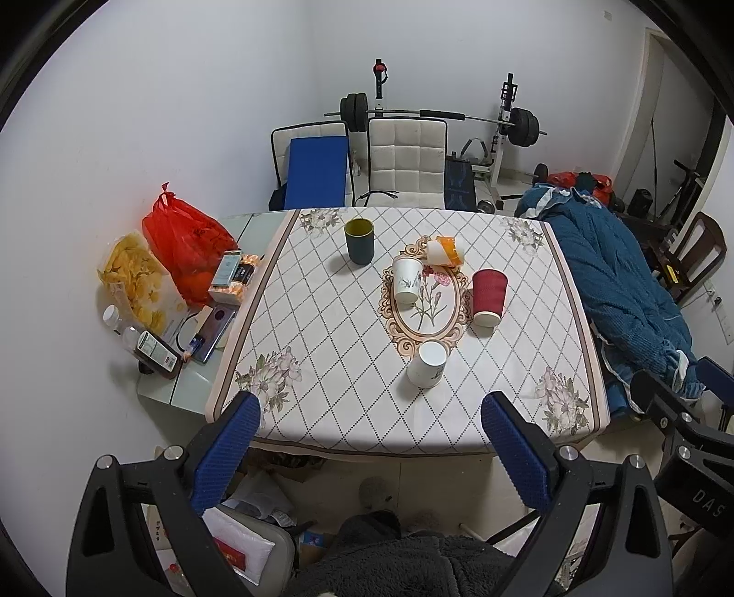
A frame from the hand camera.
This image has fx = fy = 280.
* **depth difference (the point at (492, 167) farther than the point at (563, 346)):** 1.492 metres
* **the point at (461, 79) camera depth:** 1.585 metres
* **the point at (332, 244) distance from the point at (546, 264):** 0.634 metres
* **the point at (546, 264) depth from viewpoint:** 0.707 metres
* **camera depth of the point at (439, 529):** 0.891 metres
